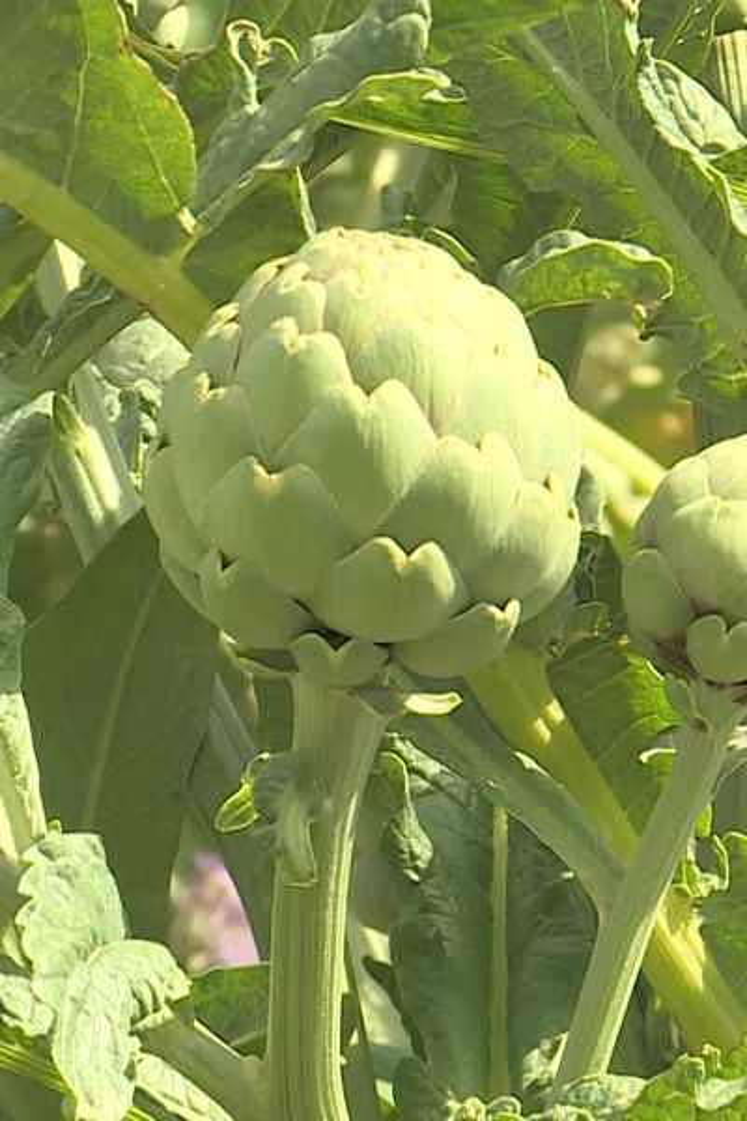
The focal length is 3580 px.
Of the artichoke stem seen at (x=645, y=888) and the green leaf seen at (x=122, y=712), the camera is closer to the artichoke stem.
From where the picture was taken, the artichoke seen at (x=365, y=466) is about 30.7 in away.
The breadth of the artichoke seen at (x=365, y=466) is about 3.8 in.
